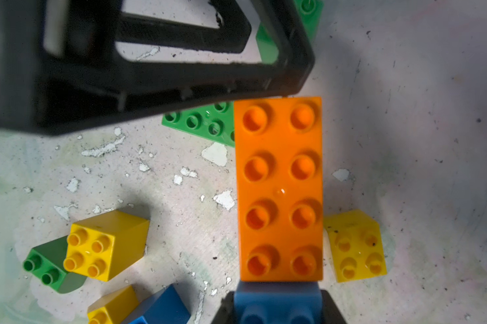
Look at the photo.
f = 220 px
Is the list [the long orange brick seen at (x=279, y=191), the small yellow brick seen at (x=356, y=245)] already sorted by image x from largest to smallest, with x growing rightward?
No.

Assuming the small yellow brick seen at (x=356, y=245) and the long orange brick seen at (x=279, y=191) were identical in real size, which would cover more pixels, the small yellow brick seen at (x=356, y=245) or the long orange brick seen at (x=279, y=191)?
The long orange brick.

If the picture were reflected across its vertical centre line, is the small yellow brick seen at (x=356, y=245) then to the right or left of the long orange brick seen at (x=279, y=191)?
Left.

